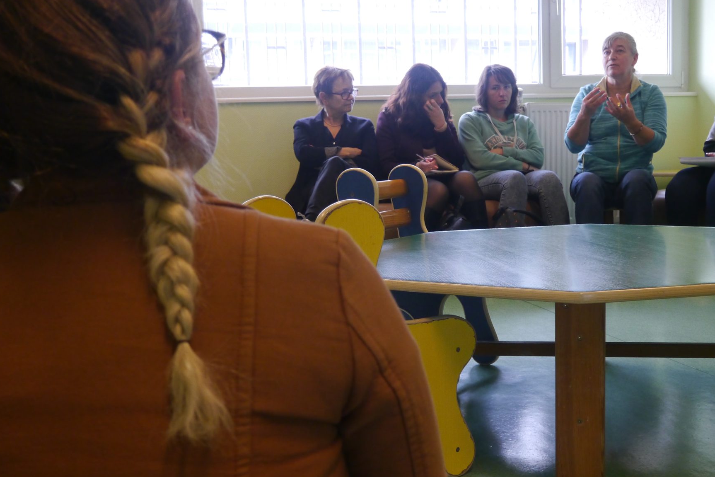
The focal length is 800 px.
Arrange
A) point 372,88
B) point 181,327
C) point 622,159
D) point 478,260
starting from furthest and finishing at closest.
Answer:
point 372,88
point 622,159
point 478,260
point 181,327

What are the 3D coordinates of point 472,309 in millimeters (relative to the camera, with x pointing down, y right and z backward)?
(246, 399, -2726)

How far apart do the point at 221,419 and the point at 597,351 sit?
1291mm

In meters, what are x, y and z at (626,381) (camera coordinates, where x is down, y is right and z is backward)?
(0.47, 0.89, -2.57)

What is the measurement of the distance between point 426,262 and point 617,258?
1.64 feet

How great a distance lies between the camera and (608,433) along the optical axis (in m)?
2.10

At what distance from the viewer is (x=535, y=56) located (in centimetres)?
568

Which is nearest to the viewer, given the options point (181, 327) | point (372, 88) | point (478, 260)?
point (181, 327)

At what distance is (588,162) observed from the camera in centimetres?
460

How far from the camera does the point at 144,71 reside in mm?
544

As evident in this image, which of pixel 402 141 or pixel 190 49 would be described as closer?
pixel 190 49

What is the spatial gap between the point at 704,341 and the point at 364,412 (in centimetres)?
279

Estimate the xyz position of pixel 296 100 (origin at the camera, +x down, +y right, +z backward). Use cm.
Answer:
(-86, -38, -508)

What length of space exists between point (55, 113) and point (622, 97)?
4.31m

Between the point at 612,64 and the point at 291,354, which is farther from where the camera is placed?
the point at 612,64

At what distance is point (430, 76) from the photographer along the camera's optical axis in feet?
15.3

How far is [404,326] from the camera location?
1.85 ft

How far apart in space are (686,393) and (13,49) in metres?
2.33

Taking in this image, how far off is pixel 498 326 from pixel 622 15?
344 centimetres

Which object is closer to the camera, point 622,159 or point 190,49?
point 190,49

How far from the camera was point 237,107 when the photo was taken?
4.34 m

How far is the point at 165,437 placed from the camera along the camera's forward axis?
51 cm

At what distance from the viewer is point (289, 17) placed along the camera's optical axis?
5.22 metres
